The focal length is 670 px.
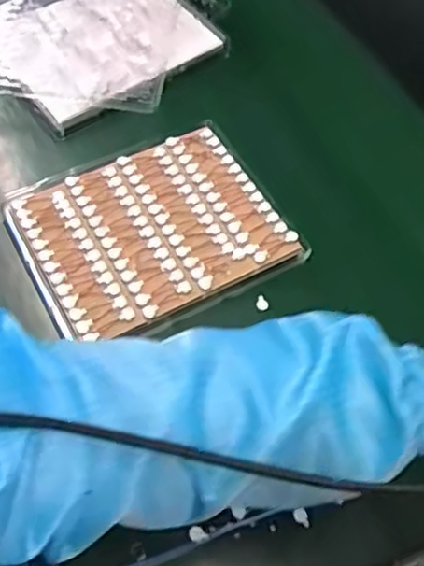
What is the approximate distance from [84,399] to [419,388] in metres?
0.175

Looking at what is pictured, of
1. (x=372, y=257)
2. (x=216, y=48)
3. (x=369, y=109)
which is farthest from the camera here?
(x=372, y=257)

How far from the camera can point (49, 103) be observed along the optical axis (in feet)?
2.019

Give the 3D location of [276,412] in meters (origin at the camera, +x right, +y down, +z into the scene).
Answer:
(0.032, 0.064, 0.345)

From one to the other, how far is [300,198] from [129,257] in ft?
1.333

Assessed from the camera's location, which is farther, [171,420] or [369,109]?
[369,109]

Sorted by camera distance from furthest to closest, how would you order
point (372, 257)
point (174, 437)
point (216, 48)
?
point (372, 257), point (216, 48), point (174, 437)

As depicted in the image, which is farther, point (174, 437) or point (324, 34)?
point (324, 34)

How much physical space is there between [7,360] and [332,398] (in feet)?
0.540

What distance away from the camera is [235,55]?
0.737 m

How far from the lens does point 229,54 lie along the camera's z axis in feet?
2.381

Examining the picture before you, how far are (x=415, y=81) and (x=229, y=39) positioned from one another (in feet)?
2.445

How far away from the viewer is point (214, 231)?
0.565 meters

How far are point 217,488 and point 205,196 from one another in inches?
11.85

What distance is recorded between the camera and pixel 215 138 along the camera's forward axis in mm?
621

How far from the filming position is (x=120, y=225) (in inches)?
22.05

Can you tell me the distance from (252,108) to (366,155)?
17.1cm

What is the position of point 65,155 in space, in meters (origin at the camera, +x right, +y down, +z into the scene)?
(-0.140, -0.122, 0.622)

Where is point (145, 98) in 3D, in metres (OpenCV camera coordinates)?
(-0.063, -0.173, 0.613)

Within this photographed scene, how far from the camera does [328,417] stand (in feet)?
1.165

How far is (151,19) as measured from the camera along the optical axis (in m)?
0.688

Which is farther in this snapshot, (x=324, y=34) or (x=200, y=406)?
(x=324, y=34)

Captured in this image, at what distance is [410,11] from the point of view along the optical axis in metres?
1.228
